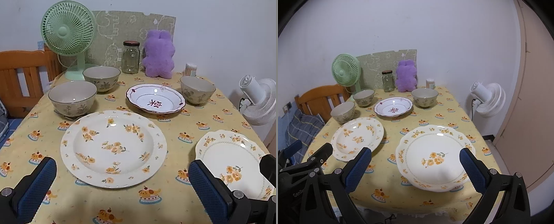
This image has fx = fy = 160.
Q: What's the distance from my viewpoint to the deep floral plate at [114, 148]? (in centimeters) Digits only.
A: 32.0
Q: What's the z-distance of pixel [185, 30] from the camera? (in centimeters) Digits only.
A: 67.6
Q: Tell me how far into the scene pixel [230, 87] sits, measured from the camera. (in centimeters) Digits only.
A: 85.1
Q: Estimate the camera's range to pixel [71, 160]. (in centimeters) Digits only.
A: 24.6
